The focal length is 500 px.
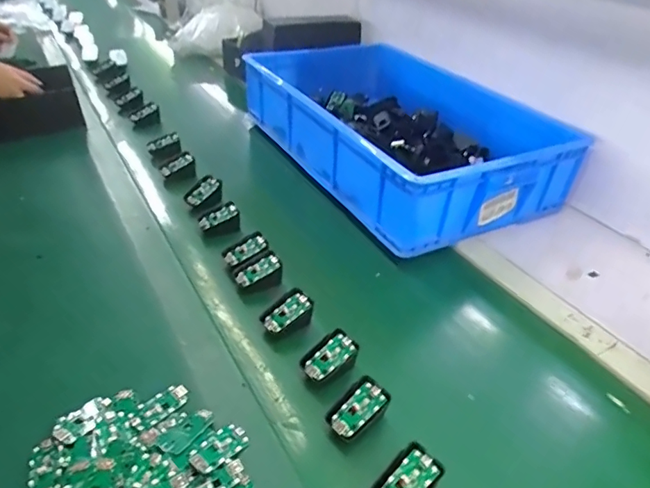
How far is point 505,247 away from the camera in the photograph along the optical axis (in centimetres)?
82.5

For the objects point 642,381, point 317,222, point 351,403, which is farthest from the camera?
point 317,222

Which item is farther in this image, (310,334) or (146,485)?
(310,334)

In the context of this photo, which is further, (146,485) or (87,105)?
(87,105)

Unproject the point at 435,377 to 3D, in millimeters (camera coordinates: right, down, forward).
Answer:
(144, 175, 653)

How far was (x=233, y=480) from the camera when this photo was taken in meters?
0.478

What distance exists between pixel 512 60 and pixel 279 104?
606mm

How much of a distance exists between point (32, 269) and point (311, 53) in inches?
31.32

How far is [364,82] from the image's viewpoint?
126.0cm

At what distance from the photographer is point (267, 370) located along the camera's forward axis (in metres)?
0.613

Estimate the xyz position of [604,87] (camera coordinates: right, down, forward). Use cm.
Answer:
(62.3, -34.7, 110.9)

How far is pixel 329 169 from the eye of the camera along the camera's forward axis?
898 millimetres

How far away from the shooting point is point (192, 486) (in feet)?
1.538

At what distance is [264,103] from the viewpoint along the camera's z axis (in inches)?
43.89

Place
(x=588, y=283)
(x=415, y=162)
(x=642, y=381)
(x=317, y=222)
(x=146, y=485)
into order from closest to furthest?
(x=146, y=485) → (x=642, y=381) → (x=588, y=283) → (x=317, y=222) → (x=415, y=162)

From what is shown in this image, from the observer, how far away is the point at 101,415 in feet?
1.748

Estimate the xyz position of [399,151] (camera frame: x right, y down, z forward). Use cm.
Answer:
(15.3, -18.8, 101.8)

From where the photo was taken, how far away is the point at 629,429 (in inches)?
23.25

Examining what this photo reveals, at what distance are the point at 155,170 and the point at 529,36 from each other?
90.1 cm

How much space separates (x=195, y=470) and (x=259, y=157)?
0.753 meters

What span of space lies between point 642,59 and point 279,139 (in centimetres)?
78.4

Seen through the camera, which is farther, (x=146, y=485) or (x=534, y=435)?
(x=534, y=435)

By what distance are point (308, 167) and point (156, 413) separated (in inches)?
22.78
